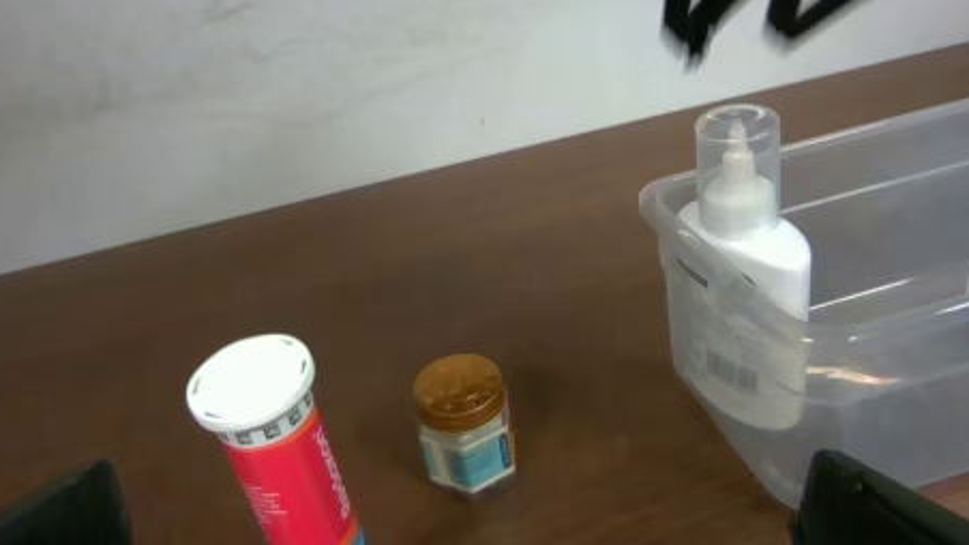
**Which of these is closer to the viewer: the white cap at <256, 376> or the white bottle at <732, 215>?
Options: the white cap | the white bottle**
the white cap

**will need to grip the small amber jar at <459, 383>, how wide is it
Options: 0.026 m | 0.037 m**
0.037 m

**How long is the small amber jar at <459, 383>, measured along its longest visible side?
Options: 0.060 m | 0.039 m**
0.060 m

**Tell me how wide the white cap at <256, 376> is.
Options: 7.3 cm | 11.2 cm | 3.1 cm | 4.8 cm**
3.1 cm

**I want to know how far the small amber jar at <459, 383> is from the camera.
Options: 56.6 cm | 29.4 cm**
29.4 cm

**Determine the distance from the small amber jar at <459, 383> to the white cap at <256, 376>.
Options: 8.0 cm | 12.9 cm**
12.9 cm

